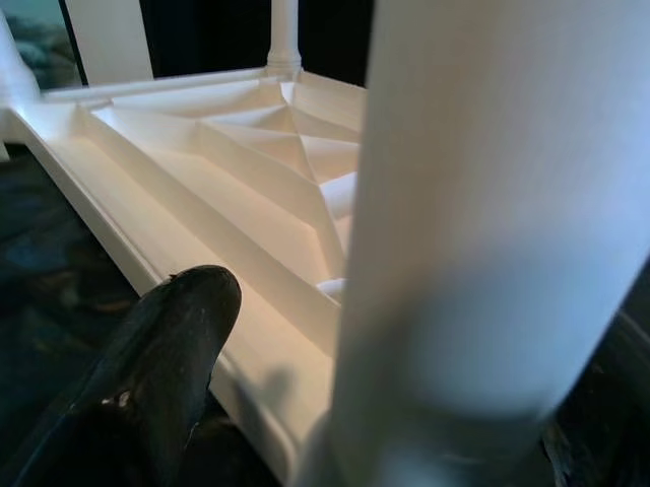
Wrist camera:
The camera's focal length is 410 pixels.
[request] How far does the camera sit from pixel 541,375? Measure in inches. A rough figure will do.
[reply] 2 in
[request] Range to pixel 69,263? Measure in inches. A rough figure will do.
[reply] 9 in
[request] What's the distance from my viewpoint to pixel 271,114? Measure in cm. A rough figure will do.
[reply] 42 cm
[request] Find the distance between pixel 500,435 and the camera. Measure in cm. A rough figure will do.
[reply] 6 cm
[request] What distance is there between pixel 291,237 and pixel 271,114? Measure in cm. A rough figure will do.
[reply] 23 cm
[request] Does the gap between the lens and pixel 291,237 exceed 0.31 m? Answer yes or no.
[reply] no
